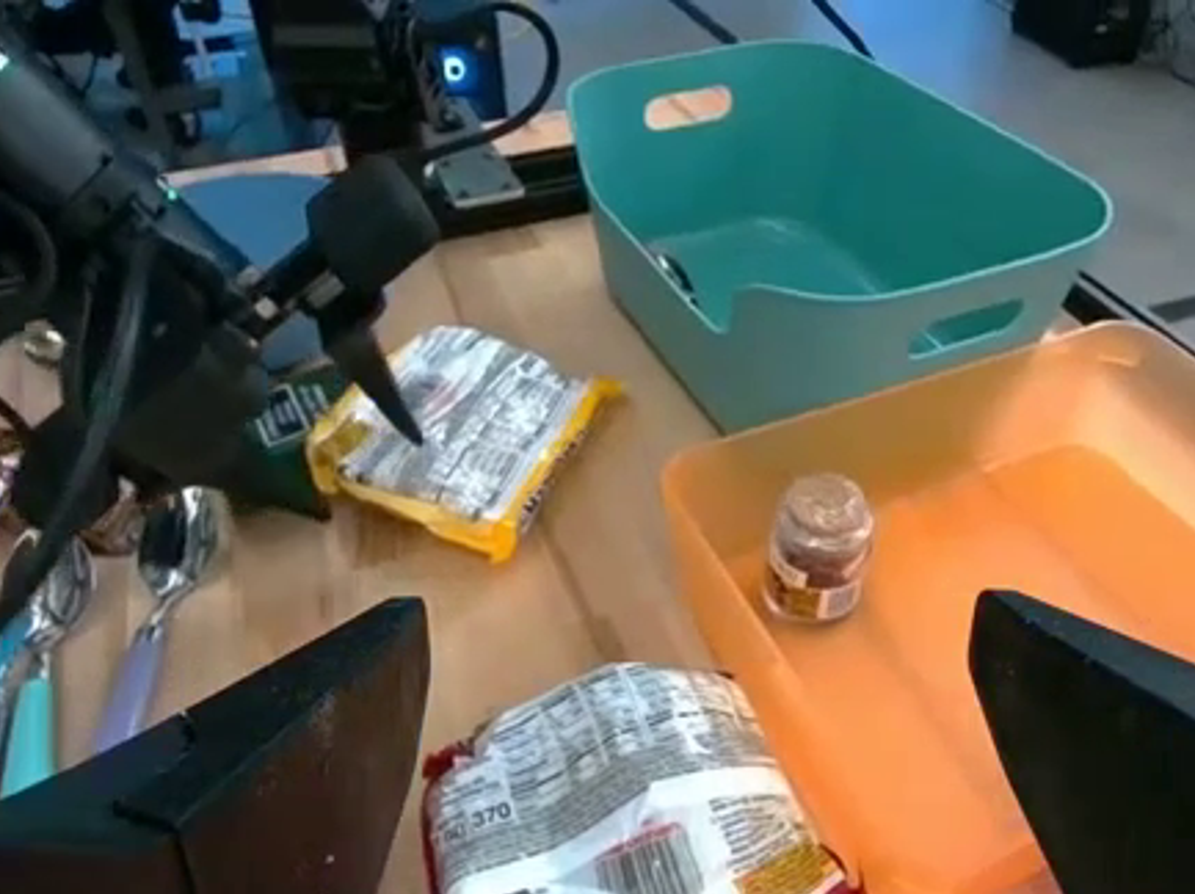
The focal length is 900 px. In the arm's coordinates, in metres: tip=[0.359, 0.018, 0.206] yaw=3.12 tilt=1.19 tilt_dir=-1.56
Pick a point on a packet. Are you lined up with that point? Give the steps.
Packet: at (451, 429)
Going straight down, the gripper lands: below the image
Gap right in the image ≈ -0.112 m
Gap up in the image ≈ 0.260 m
Image right, in the arm's axes = (cos(yaw), sin(yaw)) = (cos(3.12), sin(3.12)) = (-1.000, 0.022)
Image up, in the arm's axes = (-sin(yaw), cos(yaw)) = (-0.022, -1.000)
Move = gap right × image right + gap up × image up = -0.112 × (-1.000, 0.022) + 0.260 × (-0.022, -1.000) = (0.106, -0.262) m
Target = tip + move = (0.359, 0.018) + (0.106, -0.262) = (0.465, -0.244) m
Distance to move = √(0.106² + (-0.262)²) = 0.283 m
Lined up (within 0.02 m)? 0.283 ≥ 0.02, so no
